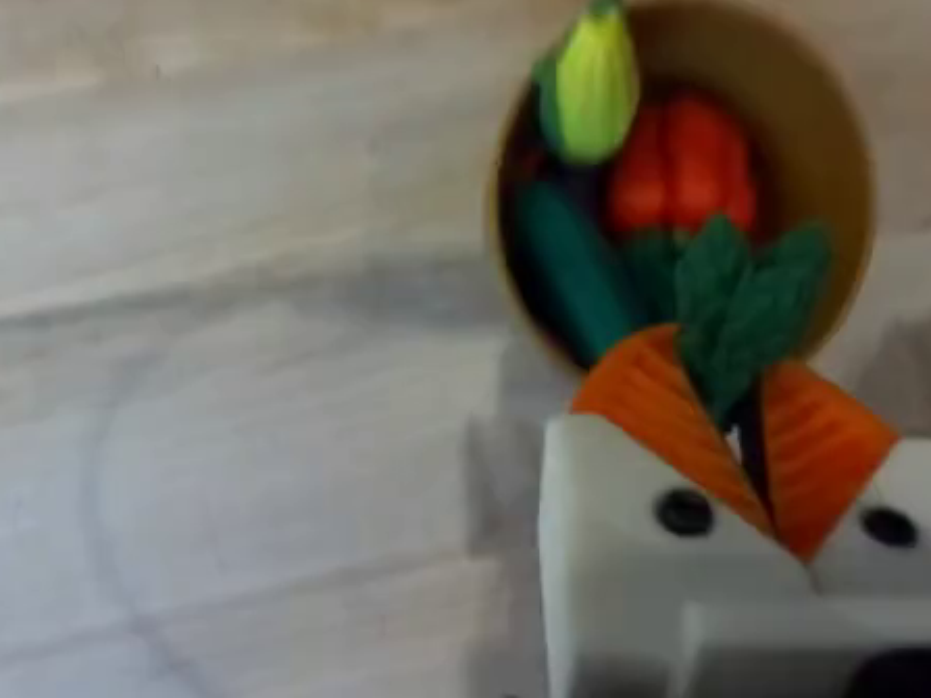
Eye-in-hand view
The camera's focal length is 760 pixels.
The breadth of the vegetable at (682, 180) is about 5.3 centimetres.
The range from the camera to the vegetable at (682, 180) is 29.4 centimetres.
